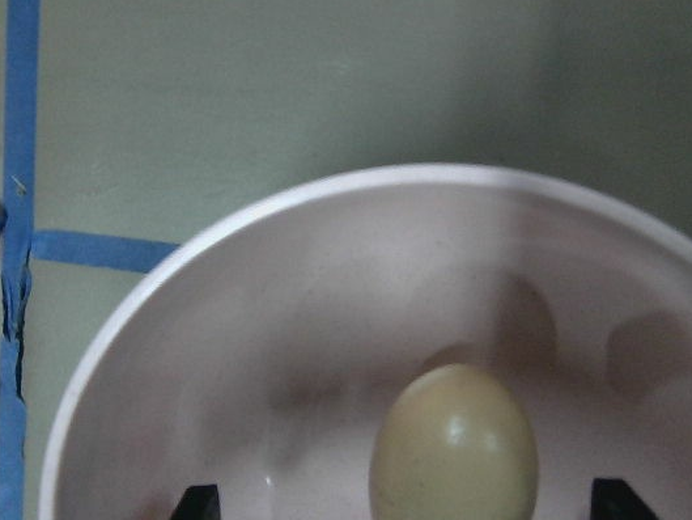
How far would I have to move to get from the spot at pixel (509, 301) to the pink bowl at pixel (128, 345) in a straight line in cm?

Around 9.5 cm

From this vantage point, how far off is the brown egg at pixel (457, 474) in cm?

Around 14.2 cm

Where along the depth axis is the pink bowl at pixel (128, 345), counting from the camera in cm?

Around 12.0 cm

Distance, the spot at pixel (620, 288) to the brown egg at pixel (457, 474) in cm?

Around 6.0 cm

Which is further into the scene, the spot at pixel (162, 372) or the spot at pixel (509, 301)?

The spot at pixel (509, 301)

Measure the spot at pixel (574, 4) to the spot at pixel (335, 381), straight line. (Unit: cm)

Around 12.1 cm

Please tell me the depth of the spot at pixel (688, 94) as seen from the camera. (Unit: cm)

Around 16.3 cm

